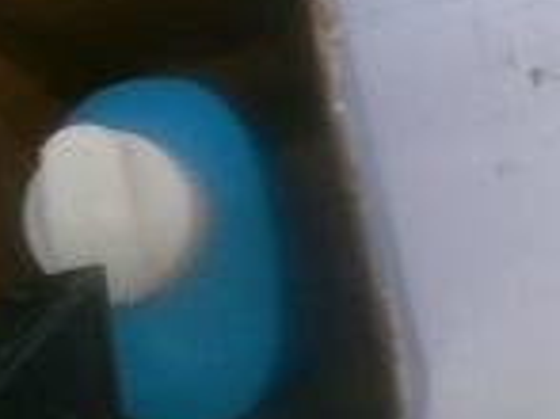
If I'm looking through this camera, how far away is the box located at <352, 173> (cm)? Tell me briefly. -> 19.1 centimeters from the camera.
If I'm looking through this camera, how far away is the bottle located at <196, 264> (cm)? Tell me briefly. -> 17.4 centimeters from the camera.
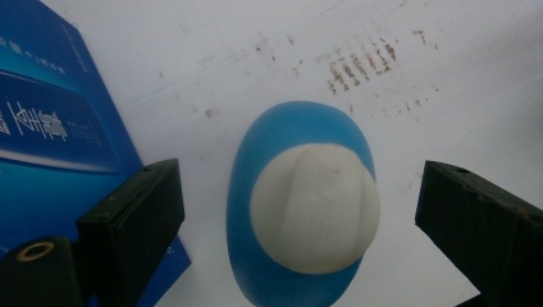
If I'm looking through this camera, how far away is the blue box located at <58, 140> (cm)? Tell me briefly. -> 16.1 centimeters from the camera.
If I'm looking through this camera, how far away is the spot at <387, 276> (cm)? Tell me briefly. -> 25.5 centimeters from the camera.
